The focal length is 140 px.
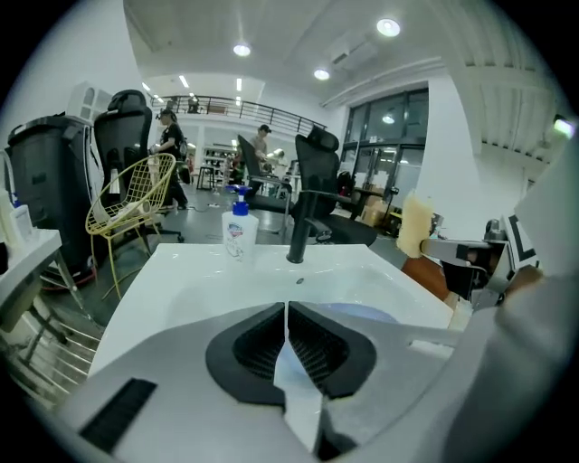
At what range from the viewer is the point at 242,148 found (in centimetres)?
92.2

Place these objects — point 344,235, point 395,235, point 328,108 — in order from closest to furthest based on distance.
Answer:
point 344,235 < point 395,235 < point 328,108

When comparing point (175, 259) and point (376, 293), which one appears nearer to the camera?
point (175, 259)

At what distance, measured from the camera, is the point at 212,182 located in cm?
394.2

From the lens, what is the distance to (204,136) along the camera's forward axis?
388.1cm

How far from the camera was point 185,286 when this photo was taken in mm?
207

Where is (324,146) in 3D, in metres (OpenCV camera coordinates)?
(0.292, -0.686, 0.966)

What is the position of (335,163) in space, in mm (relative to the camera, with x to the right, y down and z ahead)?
(414, -608, 1082)

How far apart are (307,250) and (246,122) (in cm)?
583.5

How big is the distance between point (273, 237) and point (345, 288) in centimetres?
136.0

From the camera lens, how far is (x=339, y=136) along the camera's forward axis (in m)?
4.439

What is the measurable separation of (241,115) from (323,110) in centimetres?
344.8

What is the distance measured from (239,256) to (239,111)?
6177mm

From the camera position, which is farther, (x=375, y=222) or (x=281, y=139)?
(x=281, y=139)

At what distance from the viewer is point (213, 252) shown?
0.304 metres

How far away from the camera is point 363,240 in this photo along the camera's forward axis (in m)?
0.722

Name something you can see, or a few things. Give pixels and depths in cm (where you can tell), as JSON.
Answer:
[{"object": "soap bottle", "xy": [240, 232], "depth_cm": 24.4}, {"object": "black faucet", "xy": [303, 227], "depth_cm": 30.8}, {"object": "sponge", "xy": [416, 225]}]

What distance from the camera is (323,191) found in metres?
1.013
